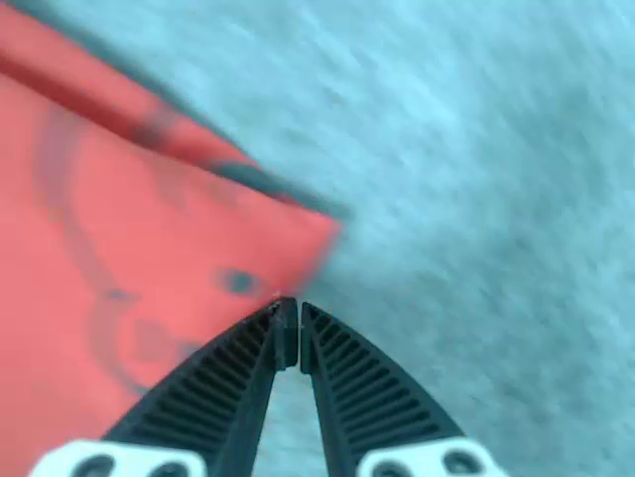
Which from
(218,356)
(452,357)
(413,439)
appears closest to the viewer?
(413,439)

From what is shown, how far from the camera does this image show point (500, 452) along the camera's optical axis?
0.153 m

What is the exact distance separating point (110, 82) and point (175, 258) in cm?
5.1

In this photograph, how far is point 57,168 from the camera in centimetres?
12.2

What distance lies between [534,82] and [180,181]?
0.110 m

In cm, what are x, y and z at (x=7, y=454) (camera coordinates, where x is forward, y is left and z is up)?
(12.5, 9.0, -6.1)

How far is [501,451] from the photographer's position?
15.2 cm

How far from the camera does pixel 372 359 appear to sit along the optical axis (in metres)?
0.103

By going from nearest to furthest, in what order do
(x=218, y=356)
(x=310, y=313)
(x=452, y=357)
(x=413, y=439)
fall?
(x=413, y=439) → (x=218, y=356) → (x=310, y=313) → (x=452, y=357)

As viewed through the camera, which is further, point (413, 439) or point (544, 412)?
point (544, 412)

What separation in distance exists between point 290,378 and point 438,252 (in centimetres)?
6.0

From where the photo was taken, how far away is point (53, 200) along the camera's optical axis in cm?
12.3

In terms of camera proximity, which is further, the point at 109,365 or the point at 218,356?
the point at 109,365

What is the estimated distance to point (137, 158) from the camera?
123mm

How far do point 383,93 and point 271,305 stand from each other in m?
0.070

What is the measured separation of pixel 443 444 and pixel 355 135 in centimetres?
8.7

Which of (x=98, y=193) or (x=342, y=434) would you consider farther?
(x=98, y=193)

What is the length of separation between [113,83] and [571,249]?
147mm

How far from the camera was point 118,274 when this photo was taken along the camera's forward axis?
12.3 cm

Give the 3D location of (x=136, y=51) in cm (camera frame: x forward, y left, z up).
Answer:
(12.2, 5.2, 5.1)

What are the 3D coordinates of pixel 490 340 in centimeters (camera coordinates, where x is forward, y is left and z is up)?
(14.6, -5.3, -3.3)

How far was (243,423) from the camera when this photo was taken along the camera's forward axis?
0.289 ft

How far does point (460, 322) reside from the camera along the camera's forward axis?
0.473 feet
